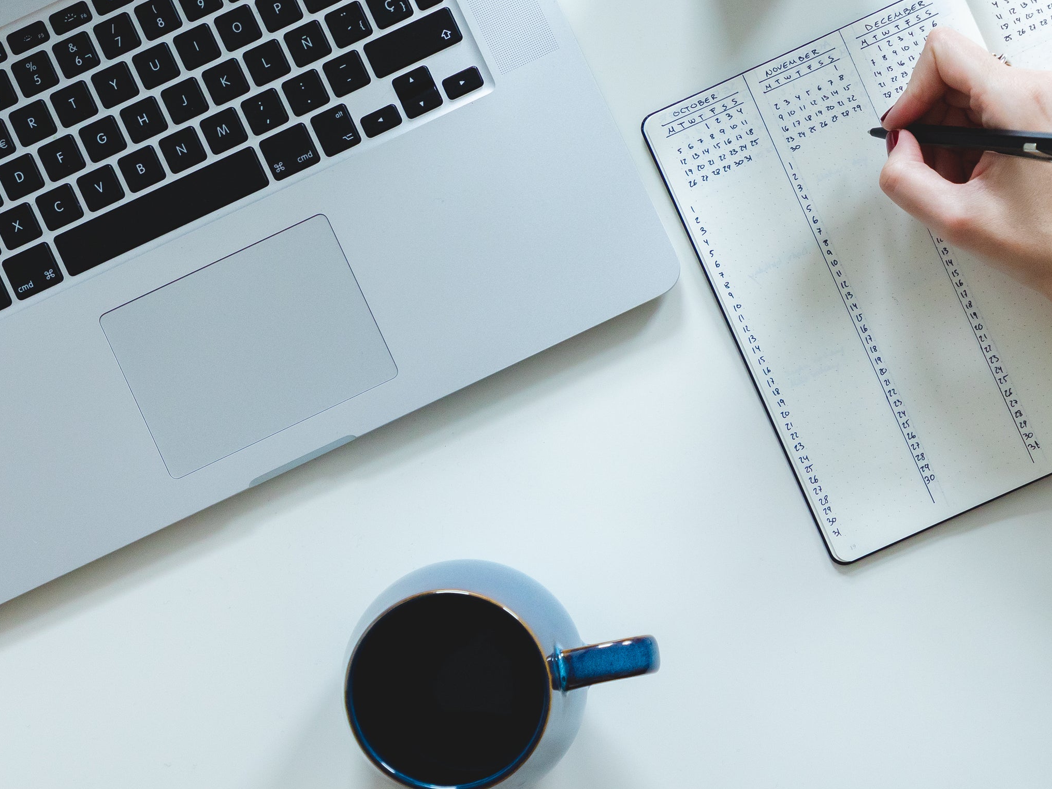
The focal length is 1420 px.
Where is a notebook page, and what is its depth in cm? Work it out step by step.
Position in the image: (875, 295)
Endpoints: (747, 72), (990, 498)
Apparent size = sqrt((990 - 747)**2 + (498 - 72)**2) = 490 px
Actual size ~ 20.9 cm
Depth = focal length * actual size / apparent size = 1420 * 20.9 / 490 = 60.6 cm
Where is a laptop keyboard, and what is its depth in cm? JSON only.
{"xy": [135, 112], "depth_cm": 58.3}
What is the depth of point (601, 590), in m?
0.603
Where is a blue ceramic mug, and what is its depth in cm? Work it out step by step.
Position in the image: (473, 681)
Endpoints: (346, 705), (656, 645)
Apparent size = sqrt((656 - 346)**2 + (705 - 645)**2) = 316 px
Actual size ~ 12.1 cm
Depth = focal length * actual size / apparent size = 1420 * 12.1 / 316 = 54.4 cm
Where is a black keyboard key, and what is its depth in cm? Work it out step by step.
Position in the image: (161, 212)
Endpoints: (64, 255), (259, 165)
Apparent size = sqrt((259 - 64)**2 + (255 - 165)**2) = 215 px
Actual size ~ 8.8 cm
Depth = focal length * actual size / apparent size = 1420 * 8.8 / 215 = 58.1 cm
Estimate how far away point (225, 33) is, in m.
0.584
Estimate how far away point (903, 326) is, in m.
0.604
